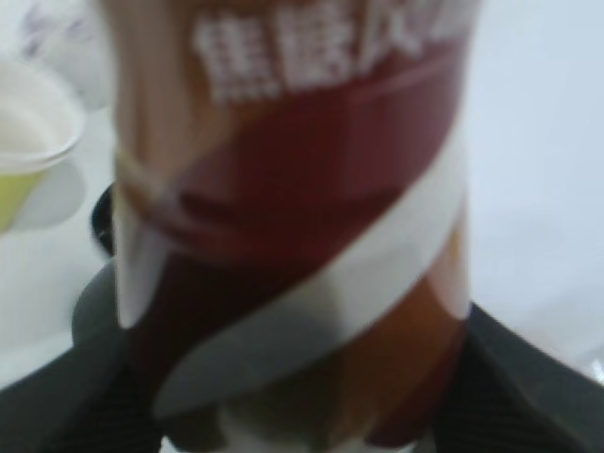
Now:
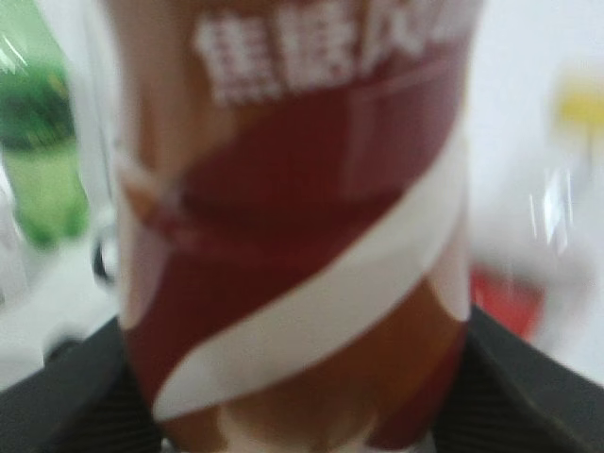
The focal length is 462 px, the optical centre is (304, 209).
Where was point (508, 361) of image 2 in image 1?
on the gripper
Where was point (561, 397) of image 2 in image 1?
on the gripper
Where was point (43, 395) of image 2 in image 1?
on the gripper
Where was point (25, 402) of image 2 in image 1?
on the gripper
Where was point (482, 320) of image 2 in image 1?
on the gripper
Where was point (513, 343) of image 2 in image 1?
on the gripper
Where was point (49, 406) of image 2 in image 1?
on the gripper
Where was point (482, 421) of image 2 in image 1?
on the gripper
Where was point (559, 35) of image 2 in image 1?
out of view
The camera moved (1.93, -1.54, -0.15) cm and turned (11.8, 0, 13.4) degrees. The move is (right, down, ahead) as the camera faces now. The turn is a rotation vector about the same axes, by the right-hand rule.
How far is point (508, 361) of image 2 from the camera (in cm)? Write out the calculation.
Same point in image 1: it moves with the camera, so can't triangulate
Estimated depth ≈ 7.7 cm
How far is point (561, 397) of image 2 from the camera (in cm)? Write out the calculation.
Same point in image 1: it moves with the camera, so can't triangulate
Estimated depth ≈ 6.7 cm
